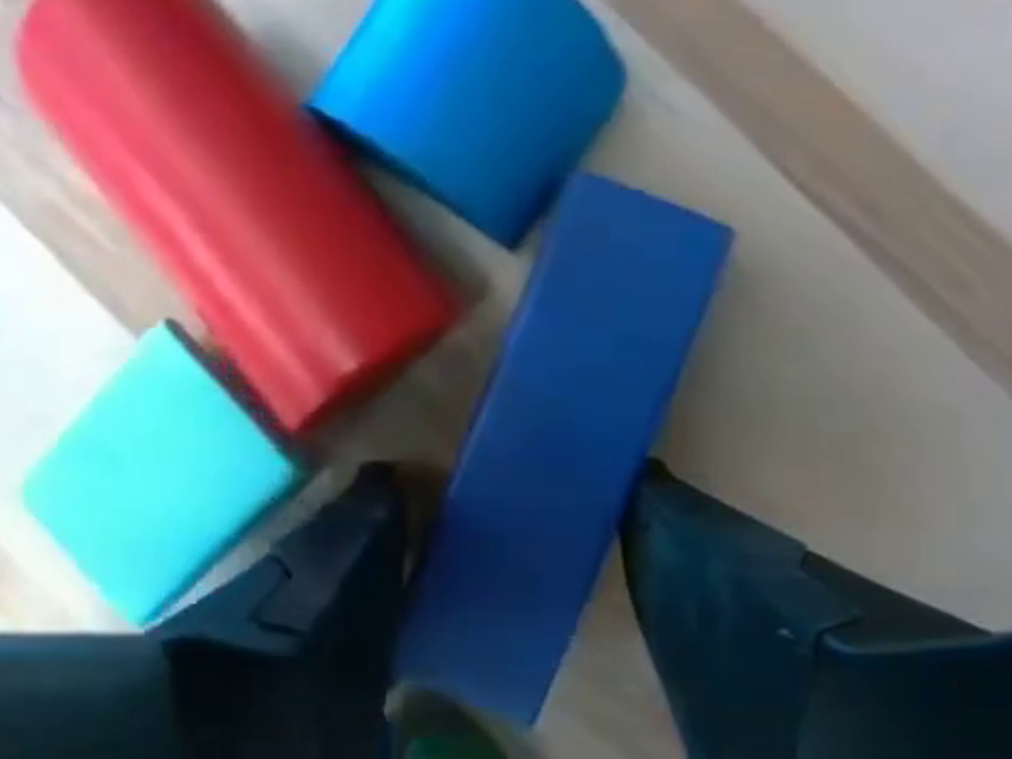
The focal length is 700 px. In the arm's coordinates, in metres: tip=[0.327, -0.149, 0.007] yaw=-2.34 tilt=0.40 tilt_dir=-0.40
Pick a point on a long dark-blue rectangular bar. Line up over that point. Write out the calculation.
Long dark-blue rectangular bar: pixel (568, 434)
Spot straight below the gripper: (509, 499)
Offset right in the image ≈ 0.009 m
Offset up in the image ≈ 0.011 m
Image right, in the arm's axes = (cos(yaw), sin(yaw)) = (cos(-2.34), sin(-2.34)) = (-0.696, -0.718)
Image up, in the arm's axes = (-sin(yaw), cos(yaw)) = (0.718, -0.696)
Move = offset right × image right + offset up × image up = 0.009 × (-0.696, -0.718) + 0.011 × (0.718, -0.696) = (0.002, -0.014) m
Target = tip + move = (0.327, -0.149) + (0.002, -0.014) = (0.329, -0.163) m
Length of the move = √(0.002² + (-0.014)²) = 0.014 m
Already lined up (within 0.02 m)? 0.014 < 0.02, so yes
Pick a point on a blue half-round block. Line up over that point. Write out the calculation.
Blue half-round block: pixel (471, 91)
Spot straight below the gripper: (509, 499)
Offset right in the image ≈ -0.003 m
Offset up in the image ≈ 0.056 m
Image right, in the arm's axes = (cos(yaw), sin(yaw)) = (cos(-2.34), sin(-2.34)) = (-0.696, -0.718)
Image up, in the arm's axes = (-sin(yaw), cos(yaw)) = (0.718, -0.696)
Move = offset right × image right + offset up × image up = -0.003 × (-0.696, -0.718) + 0.056 × (0.718, -0.696) = (0.042, -0.037) m
Target = tip + move = (0.327, -0.149) + (0.042, -0.037) = (0.369, -0.186) m
Length of the move = √(0.042² + (-0.037)²) = 0.056 m
Already lined up (within 0.02 m)? 0.056 ≥ 0.02, so no
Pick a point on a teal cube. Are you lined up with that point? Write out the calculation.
Teal cube: pixel (158, 468)
Spot straight below the gripper: (509, 499)
Offset right in the image ≈ -0.047 m
Offset up in the image ≈ 0.006 m
Image right, in the arm's axes = (cos(yaw), sin(yaw)) = (cos(-2.34), sin(-2.34)) = (-0.696, -0.718)
Image up, in the arm's axes = (-sin(yaw), cos(yaw)) = (0.718, -0.696)
Move = offset right × image right + offset up × image up = -0.047 × (-0.696, -0.718) + 0.006 × (0.718, -0.696) = (0.037, 0.030) m
Target = tip + move = (0.327, -0.149) + (0.037, 0.030) = (0.364, -0.119) m
Length of the move = √(0.037² + 0.030²) = 0.048 m
Lined up (within 0.02 m)? 0.048 ≥ 0.02, so no
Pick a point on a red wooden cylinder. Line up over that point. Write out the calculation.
Red wooden cylinder: pixel (234, 199)
Spot straight below the gripper: (509, 499)
Offset right in the image ≈ -0.031 m
Offset up in the image ≈ 0.041 m
Image right, in the arm's axes = (cos(yaw), sin(yaw)) = (cos(-2.34), sin(-2.34)) = (-0.696, -0.718)
Image up, in the arm's axes = (-sin(yaw), cos(yaw)) = (0.718, -0.696)
Move = offset right × image right + offset up × image up = -0.031 × (-0.696, -0.718) + 0.041 × (0.718, -0.696) = (0.051, -0.006) m
Target = tip + move = (0.327, -0.149) + (0.051, -0.006) = (0.378, -0.155) m
Length of the move = √(0.051² + (-0.006)²) = 0.051 m
Already lined up (within 0.02 m)? 0.051 ≥ 0.02, so no
